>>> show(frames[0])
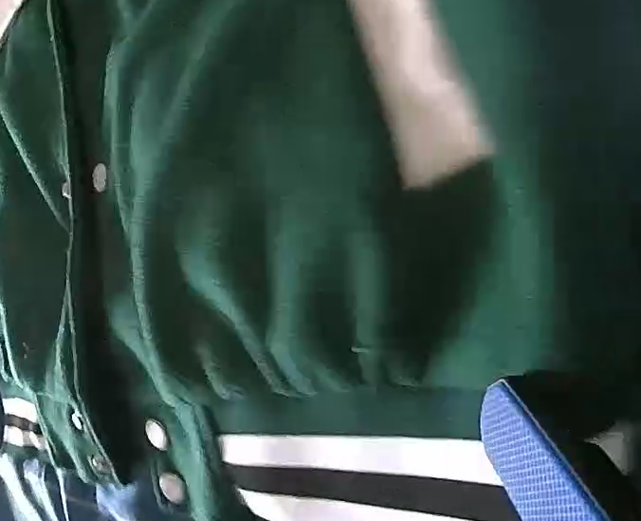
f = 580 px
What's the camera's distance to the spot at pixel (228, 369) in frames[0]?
19.1 cm

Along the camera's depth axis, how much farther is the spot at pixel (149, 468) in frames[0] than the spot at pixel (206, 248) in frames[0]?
5.6 cm

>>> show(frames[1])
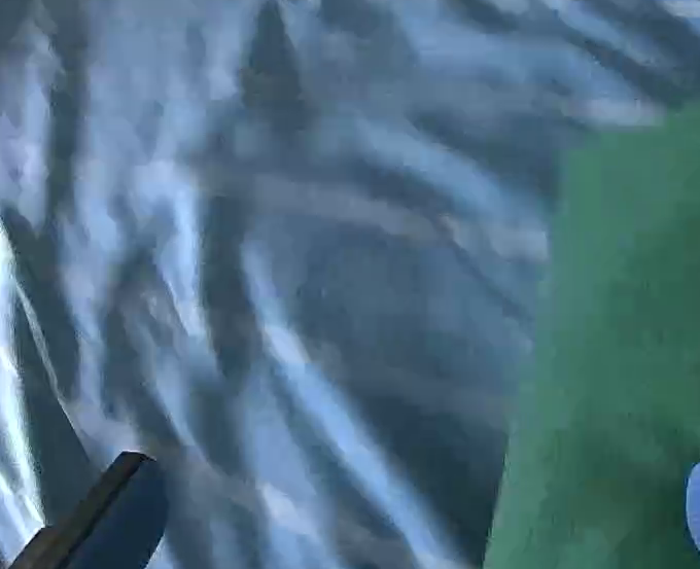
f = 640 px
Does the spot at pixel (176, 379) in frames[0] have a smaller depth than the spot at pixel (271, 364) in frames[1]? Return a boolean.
true

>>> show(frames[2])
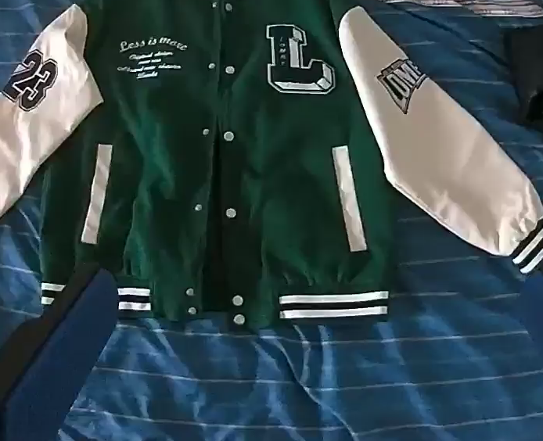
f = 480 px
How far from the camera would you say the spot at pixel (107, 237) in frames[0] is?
25.0 cm

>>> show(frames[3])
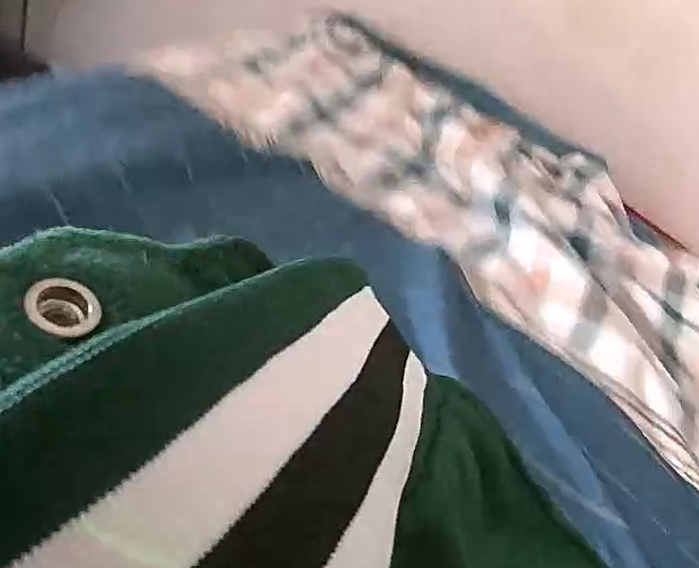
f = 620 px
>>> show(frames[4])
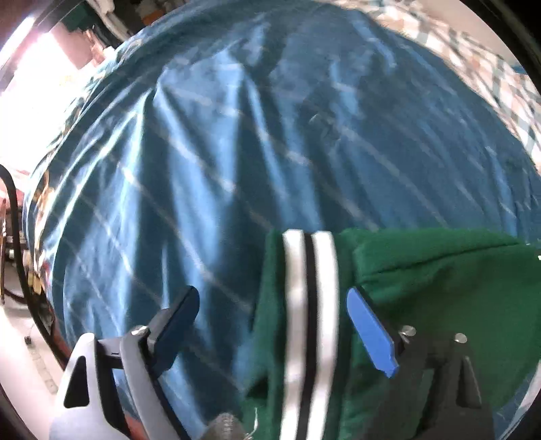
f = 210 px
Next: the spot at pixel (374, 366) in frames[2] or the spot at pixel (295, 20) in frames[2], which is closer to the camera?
the spot at pixel (374, 366) in frames[2]

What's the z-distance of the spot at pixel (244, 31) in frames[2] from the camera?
72.6 cm

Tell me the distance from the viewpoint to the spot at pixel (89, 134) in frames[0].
25.7 cm

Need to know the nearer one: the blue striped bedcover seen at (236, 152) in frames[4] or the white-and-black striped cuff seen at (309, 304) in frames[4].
the white-and-black striped cuff

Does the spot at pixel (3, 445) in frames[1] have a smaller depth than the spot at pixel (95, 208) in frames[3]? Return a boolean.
true

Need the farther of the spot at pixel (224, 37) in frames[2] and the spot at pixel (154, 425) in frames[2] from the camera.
the spot at pixel (224, 37) in frames[2]

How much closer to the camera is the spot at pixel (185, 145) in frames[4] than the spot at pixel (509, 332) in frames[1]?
3.7 cm

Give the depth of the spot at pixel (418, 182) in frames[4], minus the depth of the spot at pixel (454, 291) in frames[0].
2.8 cm

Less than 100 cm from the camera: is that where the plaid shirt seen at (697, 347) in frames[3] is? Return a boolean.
true

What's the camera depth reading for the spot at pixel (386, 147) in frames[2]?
64.9 cm

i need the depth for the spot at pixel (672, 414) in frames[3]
52.6 cm

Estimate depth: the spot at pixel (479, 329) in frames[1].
23.2 cm

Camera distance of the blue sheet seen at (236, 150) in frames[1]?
31.3 cm

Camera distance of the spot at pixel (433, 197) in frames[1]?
25.9 cm

